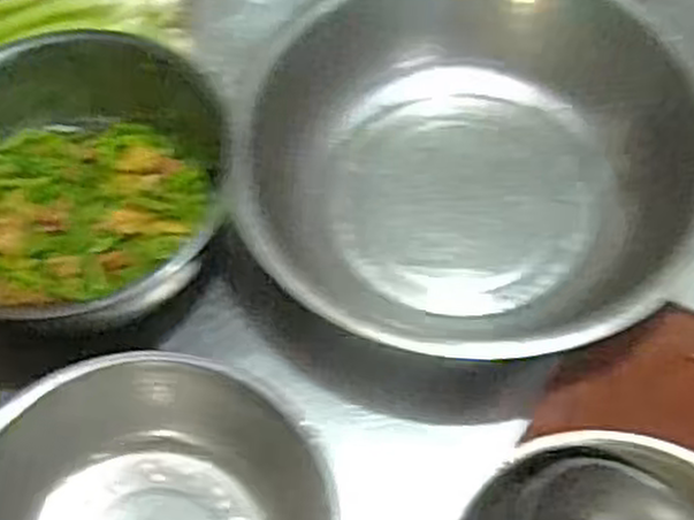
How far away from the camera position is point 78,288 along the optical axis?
681 millimetres

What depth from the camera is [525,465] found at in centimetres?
51.6

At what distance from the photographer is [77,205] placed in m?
0.714

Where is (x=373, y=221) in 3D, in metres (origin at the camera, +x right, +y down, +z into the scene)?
(0.021, -0.031, 0.749)

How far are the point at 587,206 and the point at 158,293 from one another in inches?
14.20

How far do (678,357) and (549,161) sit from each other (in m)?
0.197

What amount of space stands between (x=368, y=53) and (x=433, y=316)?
22.9 centimetres

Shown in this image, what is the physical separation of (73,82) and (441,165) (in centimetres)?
39.8

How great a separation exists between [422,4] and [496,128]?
118mm

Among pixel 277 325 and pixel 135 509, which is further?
pixel 277 325

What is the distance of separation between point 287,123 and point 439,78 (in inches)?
5.20

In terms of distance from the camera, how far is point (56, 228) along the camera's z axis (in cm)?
69.6

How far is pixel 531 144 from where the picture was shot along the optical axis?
75.4cm

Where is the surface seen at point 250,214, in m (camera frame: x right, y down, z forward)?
(-0.075, -0.034, 0.662)

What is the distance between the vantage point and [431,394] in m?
0.694

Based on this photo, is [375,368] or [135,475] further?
[375,368]

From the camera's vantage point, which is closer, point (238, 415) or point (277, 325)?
point (238, 415)

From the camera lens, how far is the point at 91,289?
683 millimetres

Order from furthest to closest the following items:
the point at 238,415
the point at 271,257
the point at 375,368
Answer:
the point at 375,368, the point at 271,257, the point at 238,415

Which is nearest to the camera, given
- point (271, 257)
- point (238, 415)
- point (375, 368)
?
point (238, 415)

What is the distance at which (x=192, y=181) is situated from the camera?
752 mm

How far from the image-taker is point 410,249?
2.452 feet

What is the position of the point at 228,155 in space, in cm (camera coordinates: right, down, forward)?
(-9.3, -7.9, 67.3)
